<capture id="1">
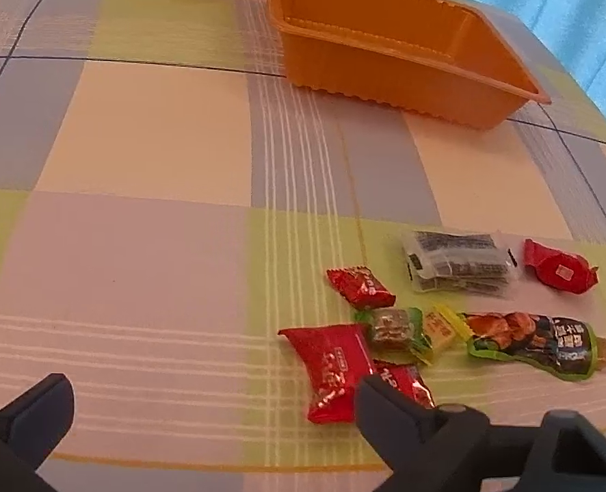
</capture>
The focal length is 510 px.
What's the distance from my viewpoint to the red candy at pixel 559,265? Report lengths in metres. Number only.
0.354

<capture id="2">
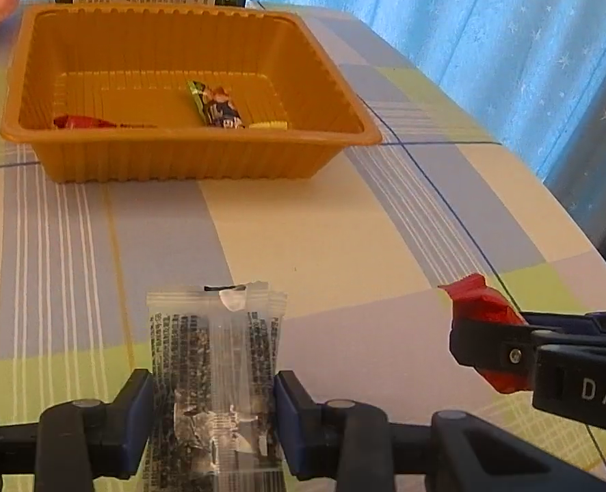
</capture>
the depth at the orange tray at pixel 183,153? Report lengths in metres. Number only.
0.344

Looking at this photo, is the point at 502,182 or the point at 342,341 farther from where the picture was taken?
point at 502,182

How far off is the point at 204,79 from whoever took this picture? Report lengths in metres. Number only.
0.481

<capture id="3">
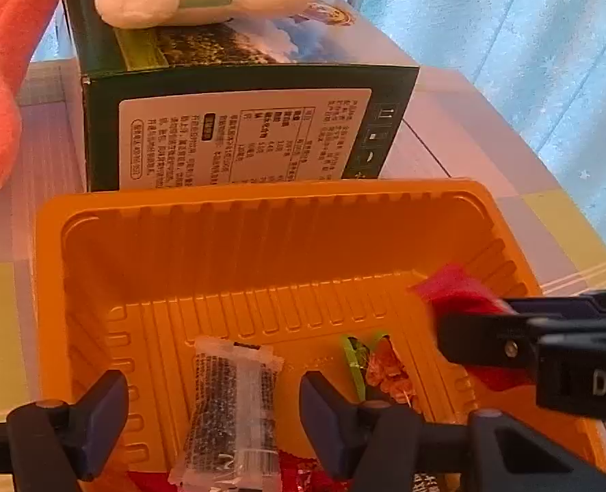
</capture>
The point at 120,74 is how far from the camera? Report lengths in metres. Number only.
0.223

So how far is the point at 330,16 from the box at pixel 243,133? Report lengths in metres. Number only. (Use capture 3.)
0.113

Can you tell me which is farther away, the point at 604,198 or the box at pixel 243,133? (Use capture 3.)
point at 604,198

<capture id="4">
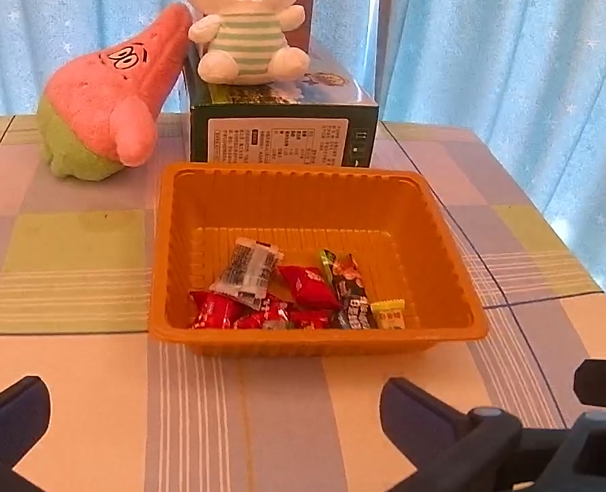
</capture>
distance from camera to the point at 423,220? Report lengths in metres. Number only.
0.505

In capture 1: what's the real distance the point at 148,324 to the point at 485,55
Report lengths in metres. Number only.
0.467

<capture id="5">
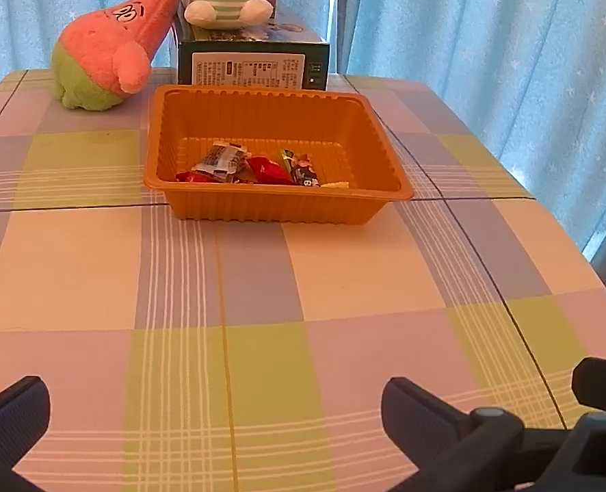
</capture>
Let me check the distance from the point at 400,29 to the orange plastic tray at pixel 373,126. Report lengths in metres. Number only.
0.467

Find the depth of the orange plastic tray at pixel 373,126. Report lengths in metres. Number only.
0.603

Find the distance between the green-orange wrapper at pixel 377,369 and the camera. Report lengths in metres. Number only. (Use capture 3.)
0.273

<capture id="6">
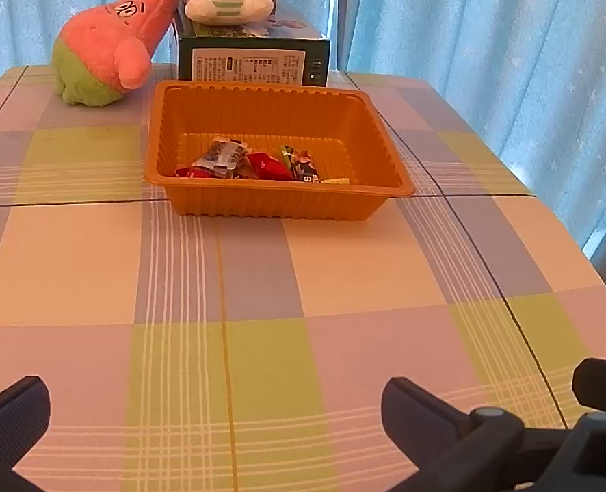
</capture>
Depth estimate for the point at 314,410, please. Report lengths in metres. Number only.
0.375

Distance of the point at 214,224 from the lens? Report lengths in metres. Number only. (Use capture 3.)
0.259

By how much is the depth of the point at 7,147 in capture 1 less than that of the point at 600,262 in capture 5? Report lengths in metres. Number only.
0.954

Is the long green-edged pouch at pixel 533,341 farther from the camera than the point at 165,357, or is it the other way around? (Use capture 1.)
long green-edged pouch at pixel 533,341

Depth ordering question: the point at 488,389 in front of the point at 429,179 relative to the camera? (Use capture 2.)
yes

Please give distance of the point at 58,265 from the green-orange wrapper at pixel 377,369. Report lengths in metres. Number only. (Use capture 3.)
0.173

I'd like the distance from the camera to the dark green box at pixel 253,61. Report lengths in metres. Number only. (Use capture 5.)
0.642

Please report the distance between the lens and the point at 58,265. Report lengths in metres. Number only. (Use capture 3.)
0.205

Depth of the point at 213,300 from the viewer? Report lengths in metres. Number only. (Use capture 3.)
0.293

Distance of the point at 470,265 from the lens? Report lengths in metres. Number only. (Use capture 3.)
0.321

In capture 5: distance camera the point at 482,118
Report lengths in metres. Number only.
1.033

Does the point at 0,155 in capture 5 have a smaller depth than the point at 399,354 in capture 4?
no

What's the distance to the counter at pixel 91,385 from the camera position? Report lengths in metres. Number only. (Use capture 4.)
0.372

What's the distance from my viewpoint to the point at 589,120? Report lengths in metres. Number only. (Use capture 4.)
0.839

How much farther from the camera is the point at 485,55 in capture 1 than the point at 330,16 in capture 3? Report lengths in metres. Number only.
0.202

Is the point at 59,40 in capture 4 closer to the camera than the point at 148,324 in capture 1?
no

